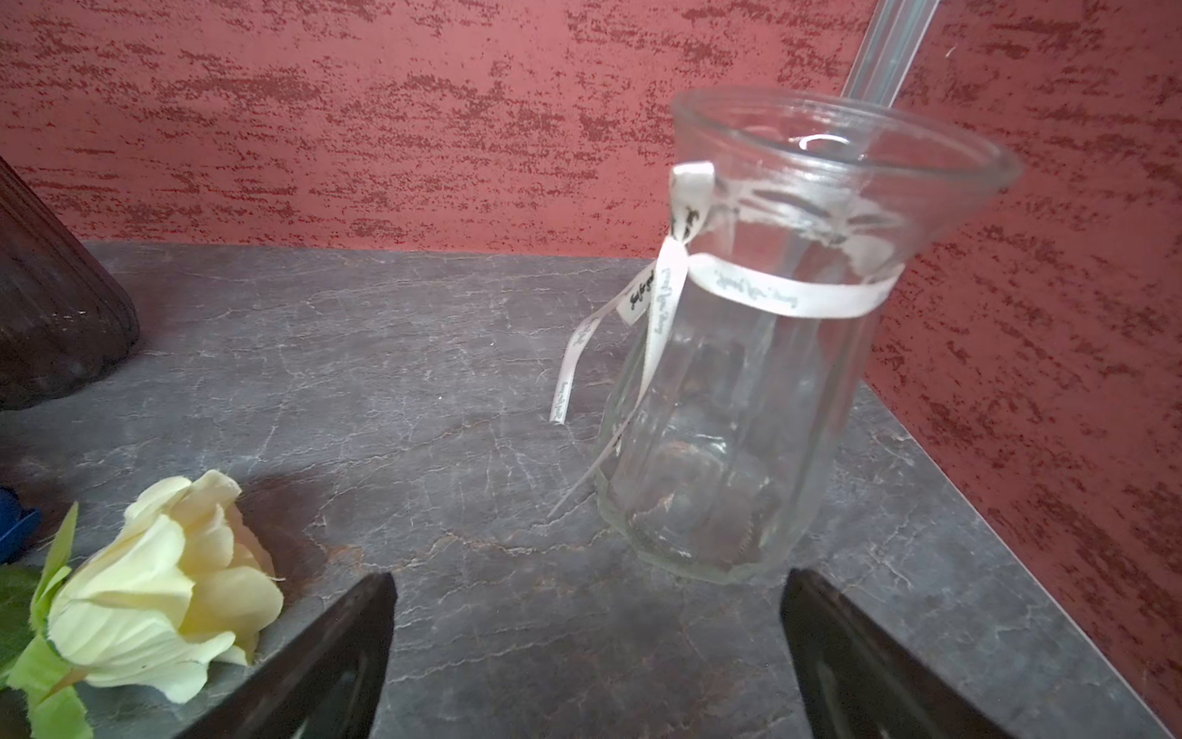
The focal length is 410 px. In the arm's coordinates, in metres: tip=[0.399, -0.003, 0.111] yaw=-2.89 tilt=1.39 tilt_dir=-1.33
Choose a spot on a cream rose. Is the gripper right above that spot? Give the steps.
Cream rose: pixel (170, 601)
Going straight down, the gripper lands at: (570, 734)
Offset right in the image ≈ -0.131 m
Offset up in the image ≈ 0.015 m
Image right, in the arm's axes = (cos(yaw), sin(yaw)) = (cos(-2.89), sin(-2.89)) = (-0.969, -0.249)
Image up, in the arm's axes = (-sin(yaw), cos(yaw)) = (0.249, -0.969)
Move = offset right * image right + offset up * image up = -0.131 * (-0.969, -0.249) + 0.015 * (0.249, -0.969) = (0.131, 0.018) m
Target = tip + move = (0.399, -0.003) + (0.131, 0.018) = (0.530, 0.015) m
Length of the move = sqrt(0.131^2 + 0.018^2) = 0.132 m
Lined up (within 0.02 m)? 0.132 >= 0.02, so no
